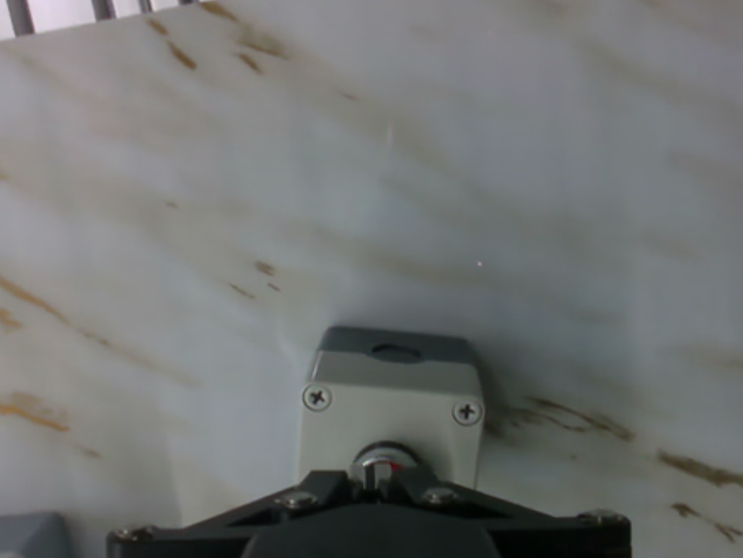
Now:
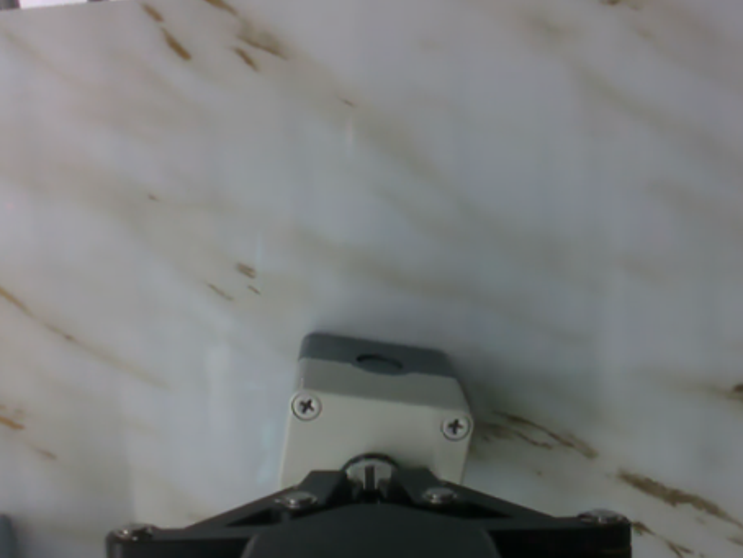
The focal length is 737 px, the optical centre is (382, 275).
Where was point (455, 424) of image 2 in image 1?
[467, 410]
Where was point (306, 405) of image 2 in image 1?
[317, 396]
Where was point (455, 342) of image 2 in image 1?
[476, 329]
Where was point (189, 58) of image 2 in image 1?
[194, 67]
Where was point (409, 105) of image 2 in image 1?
[413, 94]
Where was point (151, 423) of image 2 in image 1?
[185, 421]
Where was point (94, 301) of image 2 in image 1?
[123, 307]
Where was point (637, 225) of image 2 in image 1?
[658, 198]
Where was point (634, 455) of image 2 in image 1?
[671, 436]
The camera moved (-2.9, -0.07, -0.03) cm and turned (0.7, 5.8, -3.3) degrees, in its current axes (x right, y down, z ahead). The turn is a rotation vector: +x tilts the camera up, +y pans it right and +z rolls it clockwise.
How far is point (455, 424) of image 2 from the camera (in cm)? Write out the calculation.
In image 1: (467, 410)
Lens distortion: small
With the camera's turn undone = (467, 410) rotated by (-0.7, -5.8, 3.3) degrees = (384, 421)
Shift in x = 384 - 455 = -71 px
Pixels from centre = 384 - 382 = 2 px
Depth = (focal length * move right - pixels from centre * move ahead) / shift = (737 * (-2.9) - 2 * (-0.03)) / (-71) = (-2137.3 - (-0.06)) / (-71) = -2137.24 / (-71) = 30.1 cm
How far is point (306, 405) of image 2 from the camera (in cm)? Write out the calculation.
In image 1: (317, 396)
Lens distortion: small
With the camera's turn undone = (317, 396) rotated by (-0.7, -5.8, 3.3) degrees = (233, 401)
Shift in x = 233 - 306 = -73 px
Pixels from centre = 233 - 382 = -149 px
Depth = (focal length * move right - pixels from centre * move ahead) / shift = (737 * (-2.9) - (-149) * (-0.03)) / (-73) = (-2137.3 - 4.47) / (-73) = -2141.77 / (-73) = 29.3 cm
